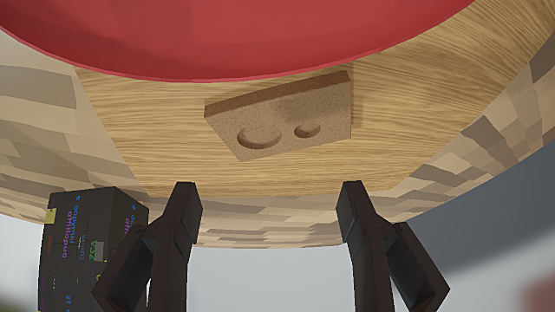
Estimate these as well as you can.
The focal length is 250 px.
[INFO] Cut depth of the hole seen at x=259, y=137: 0.4 centimeters
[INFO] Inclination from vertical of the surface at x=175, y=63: 40°
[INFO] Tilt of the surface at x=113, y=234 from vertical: 1°
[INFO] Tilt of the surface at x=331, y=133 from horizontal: 0°
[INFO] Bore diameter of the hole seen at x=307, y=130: 2.0 centimeters
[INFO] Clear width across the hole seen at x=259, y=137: 3.3 centimeters
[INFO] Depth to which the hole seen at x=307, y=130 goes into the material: 0.5 centimeters
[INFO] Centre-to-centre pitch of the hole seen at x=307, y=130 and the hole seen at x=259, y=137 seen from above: 3.5 centimeters
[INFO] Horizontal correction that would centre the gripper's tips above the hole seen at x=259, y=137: 2.4 centimeters
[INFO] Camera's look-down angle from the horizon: 30°
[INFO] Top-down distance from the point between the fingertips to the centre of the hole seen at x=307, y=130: 3.8 centimeters
